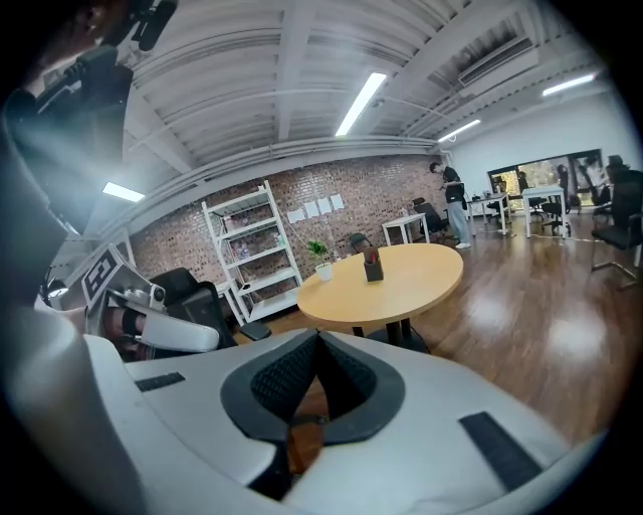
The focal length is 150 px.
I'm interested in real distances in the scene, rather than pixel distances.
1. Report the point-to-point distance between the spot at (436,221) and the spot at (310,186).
About 8.7 feet
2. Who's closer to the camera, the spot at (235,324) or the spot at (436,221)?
The spot at (235,324)
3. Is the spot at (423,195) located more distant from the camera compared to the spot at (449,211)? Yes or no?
Yes
